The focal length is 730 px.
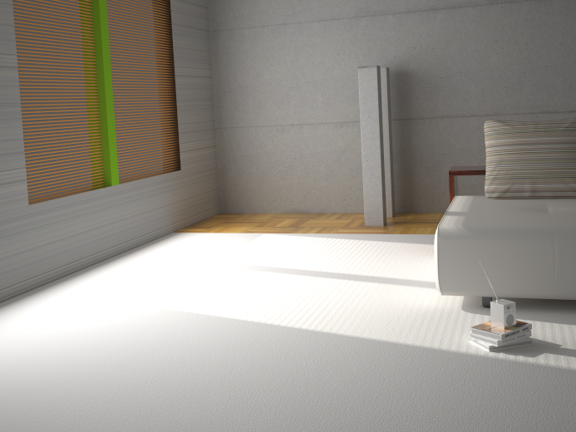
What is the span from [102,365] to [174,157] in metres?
4.94

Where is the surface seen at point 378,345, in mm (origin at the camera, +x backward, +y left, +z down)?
(-4096, -489, 699)

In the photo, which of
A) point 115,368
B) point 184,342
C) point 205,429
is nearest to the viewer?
point 205,429

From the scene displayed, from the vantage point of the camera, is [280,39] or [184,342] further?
[280,39]

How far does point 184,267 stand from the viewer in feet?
20.5

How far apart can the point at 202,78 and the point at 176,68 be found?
2.38 ft

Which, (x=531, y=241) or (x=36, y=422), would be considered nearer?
(x=36, y=422)

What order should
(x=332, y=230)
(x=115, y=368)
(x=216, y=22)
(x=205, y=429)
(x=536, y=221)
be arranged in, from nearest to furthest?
(x=205, y=429)
(x=115, y=368)
(x=536, y=221)
(x=332, y=230)
(x=216, y=22)

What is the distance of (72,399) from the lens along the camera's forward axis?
11.5ft

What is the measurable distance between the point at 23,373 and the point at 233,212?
18.3 feet

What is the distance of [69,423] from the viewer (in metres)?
3.22

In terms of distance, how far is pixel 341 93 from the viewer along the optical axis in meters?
8.70

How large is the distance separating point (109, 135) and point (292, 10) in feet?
10.2

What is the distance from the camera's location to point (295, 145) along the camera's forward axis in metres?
8.97

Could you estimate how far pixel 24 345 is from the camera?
171 inches

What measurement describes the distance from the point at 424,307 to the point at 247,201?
4757mm

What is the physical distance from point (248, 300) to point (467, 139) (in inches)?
167

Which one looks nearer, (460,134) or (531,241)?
(531,241)

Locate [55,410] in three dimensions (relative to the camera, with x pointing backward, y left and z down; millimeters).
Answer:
(-3363, 1063, 888)

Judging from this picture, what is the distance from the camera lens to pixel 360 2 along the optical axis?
8468mm

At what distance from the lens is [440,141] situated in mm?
8469

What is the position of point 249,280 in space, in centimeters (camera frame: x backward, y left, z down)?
(-571, 30, 49)

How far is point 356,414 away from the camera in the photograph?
3.22 meters
